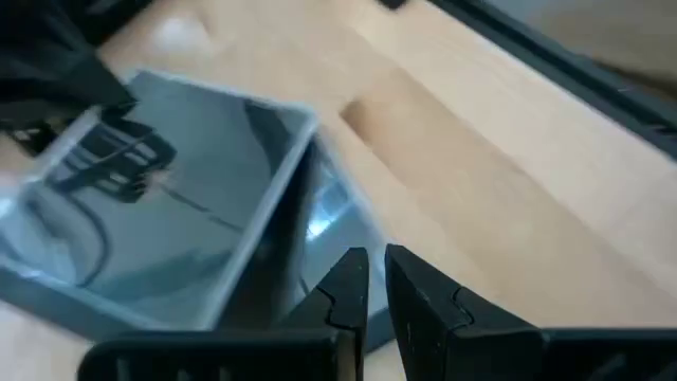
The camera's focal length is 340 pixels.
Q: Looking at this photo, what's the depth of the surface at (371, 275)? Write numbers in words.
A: Sixteen centimetres
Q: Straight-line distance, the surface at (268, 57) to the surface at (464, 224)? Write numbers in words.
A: Eighteen centimetres
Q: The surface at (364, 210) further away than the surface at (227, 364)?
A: Yes
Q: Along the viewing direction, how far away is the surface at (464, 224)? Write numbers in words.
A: Sixteen centimetres
